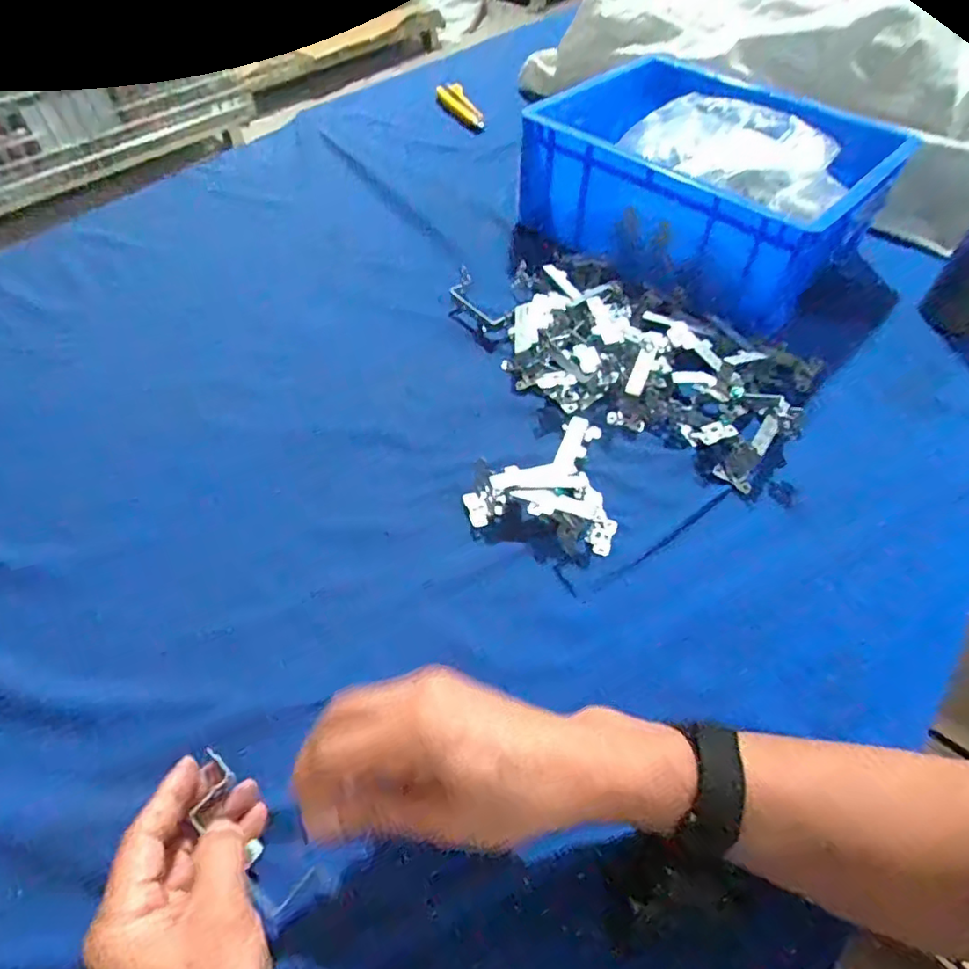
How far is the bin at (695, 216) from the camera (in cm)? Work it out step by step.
Edges: (539, 100), (856, 246)
True size ~ 38.8 cm
Size in pixels = sqrt((856 - 539)**2 + (246 - 100)**2) = 349 px
Focal length ~ 610 px
Depth = focal length * true size / size in pixels = 610 * 38.8 / 349 = 67.8 cm
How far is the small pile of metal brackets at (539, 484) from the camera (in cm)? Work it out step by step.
Edges: (461, 497), (603, 497)
True size ~ 11.7 cm
Size in pixels = 603 - 461 = 142 px
Depth = focal length * true size / size in pixels = 610 * 11.7 / 142 = 50.3 cm
